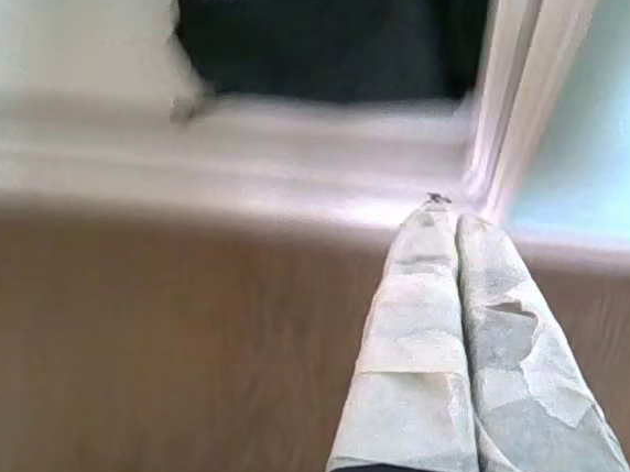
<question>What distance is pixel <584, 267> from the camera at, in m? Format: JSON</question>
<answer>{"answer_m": 0.750}</answer>
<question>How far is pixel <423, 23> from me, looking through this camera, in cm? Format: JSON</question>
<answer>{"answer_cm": 62.3}</answer>
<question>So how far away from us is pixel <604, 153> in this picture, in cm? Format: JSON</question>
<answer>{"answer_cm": 48.4}</answer>
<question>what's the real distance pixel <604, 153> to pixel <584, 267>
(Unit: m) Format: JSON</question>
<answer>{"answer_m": 0.296}</answer>
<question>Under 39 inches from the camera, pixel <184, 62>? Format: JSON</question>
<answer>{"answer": true}</answer>
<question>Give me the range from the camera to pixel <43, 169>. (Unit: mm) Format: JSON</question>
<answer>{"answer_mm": 786}</answer>
